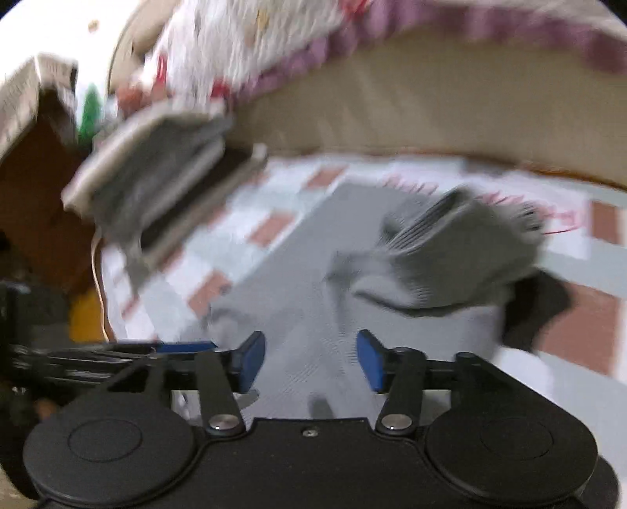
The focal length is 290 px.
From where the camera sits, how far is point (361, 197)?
35.0 centimetres

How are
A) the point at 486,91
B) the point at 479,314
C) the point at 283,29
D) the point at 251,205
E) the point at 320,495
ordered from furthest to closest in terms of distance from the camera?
the point at 251,205 > the point at 283,29 > the point at 486,91 > the point at 479,314 > the point at 320,495

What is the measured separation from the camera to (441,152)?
0.355 m

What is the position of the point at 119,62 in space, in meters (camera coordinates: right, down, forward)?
(-0.924, -1.024, 0.922)

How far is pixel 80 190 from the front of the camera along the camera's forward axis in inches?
15.40

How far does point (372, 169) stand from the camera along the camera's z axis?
0.400 meters

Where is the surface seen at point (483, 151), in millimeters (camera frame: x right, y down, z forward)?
(230, -158, 309)

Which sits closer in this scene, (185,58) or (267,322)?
(267,322)

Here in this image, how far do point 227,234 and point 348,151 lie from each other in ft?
0.835

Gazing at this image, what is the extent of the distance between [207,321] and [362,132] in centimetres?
37.6

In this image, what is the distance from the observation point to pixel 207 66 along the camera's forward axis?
0.540 meters

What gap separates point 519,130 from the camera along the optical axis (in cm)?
24.7

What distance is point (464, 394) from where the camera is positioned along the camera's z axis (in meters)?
0.063

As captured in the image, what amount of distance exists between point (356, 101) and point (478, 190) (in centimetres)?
24.4

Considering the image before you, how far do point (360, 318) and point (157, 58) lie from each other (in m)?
1.059

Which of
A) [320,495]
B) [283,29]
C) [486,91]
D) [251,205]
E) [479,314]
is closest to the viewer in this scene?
[320,495]

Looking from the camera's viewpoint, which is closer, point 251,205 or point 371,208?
point 371,208

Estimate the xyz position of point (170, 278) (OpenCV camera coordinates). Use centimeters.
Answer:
(-23.3, 1.2, 45.9)

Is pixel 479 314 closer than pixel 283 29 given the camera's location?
Yes

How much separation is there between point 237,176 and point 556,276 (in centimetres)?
62.3

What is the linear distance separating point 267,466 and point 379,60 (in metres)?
0.431

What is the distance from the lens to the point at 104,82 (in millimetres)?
916

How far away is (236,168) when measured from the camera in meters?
0.624
